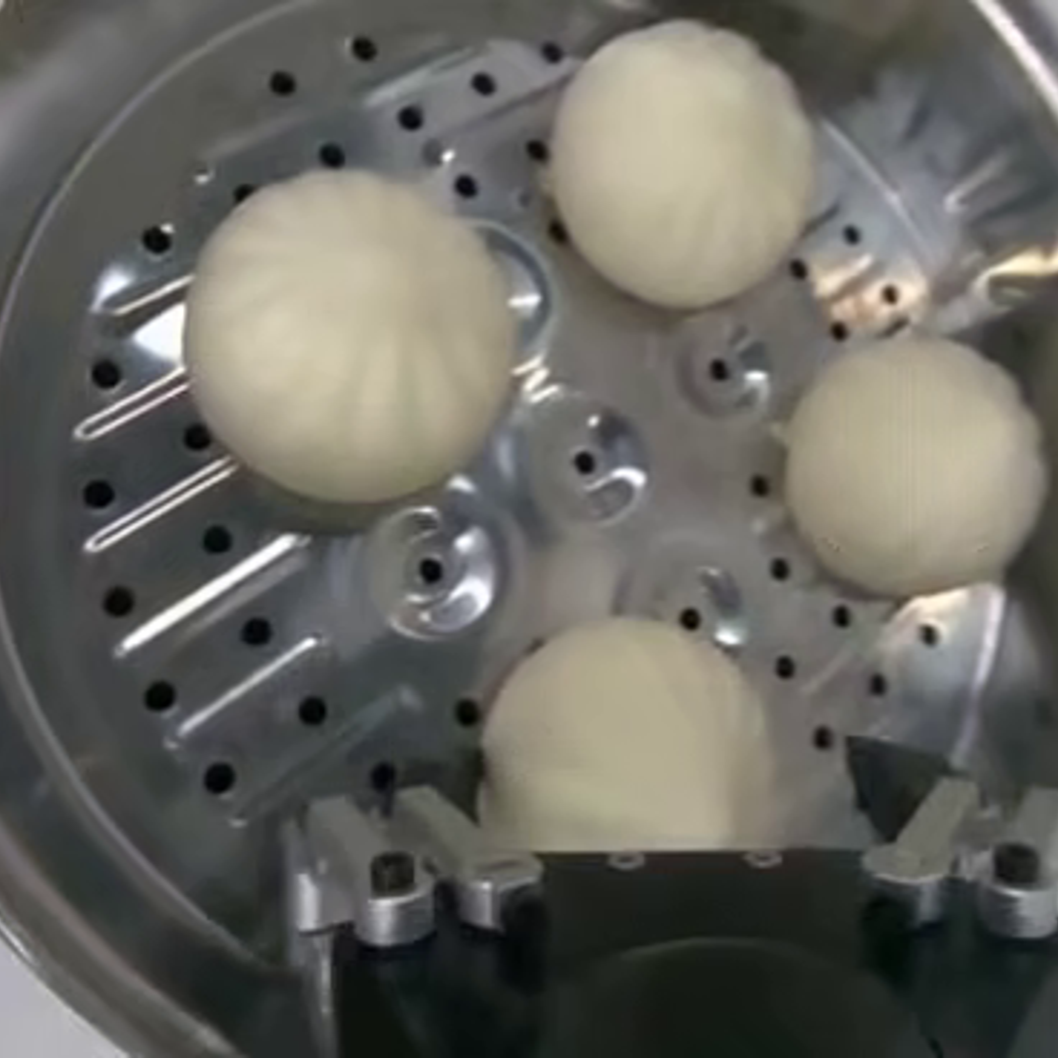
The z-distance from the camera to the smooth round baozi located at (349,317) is 20 cm.
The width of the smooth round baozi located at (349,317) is 7 cm.
